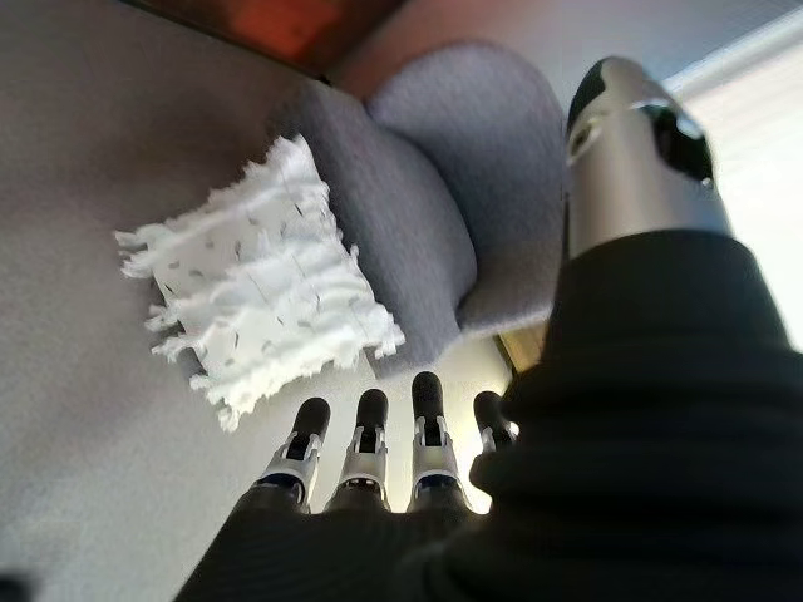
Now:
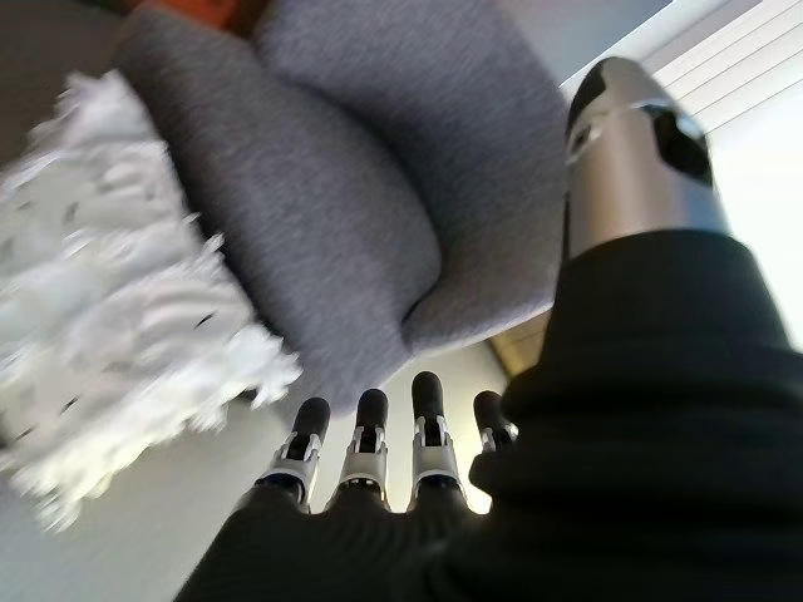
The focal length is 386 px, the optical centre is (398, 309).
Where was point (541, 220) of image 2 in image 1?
[559, 242]
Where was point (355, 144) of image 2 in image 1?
[425, 176]
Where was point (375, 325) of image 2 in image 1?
[442, 312]
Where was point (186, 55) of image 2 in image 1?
[337, 121]
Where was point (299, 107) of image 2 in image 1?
[393, 150]
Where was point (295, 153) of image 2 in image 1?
[395, 188]
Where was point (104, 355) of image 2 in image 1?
[297, 317]
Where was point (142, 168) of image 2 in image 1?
[318, 201]
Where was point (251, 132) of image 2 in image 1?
[373, 174]
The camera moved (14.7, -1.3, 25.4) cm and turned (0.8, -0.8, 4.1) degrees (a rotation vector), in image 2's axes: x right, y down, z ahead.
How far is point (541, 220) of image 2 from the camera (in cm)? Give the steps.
Match in image 1: (559, 242)
Lens distortion: small
Without the rotation = (559, 242) rotated by (-0.8, 0.8, -4.1) degrees = (560, 236)
Disparity in x = 560 - 541 = 19 px
Pixels from centre = 560 - 398 = 162 px
Depth = (focal length · move right - pixels from centre · move ahead) / disparity = (386 · 14.7 - 162 · 25.4) / 19 = (5674.2 - 4114.8) / 19 = 1559.4 / 19 = 82.1 cm
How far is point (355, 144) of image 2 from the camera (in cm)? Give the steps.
Match in image 1: (425, 176)
Lens distortion: small
Without the rotation = (425, 176) rotated by (-0.8, 0.8, -4.1) degrees = (421, 180)
Disparity in x = 421 - 355 = 66 px
Pixels from centre = 421 - 398 = 23 px
Depth = (focal length · move right - pixels from centre · move ahead) / disparity = (386 · 14.7 - 23 · 25.4) / 66 = (5674.2 - 584.2) / 66 = 5090 / 66 = 77.1 cm
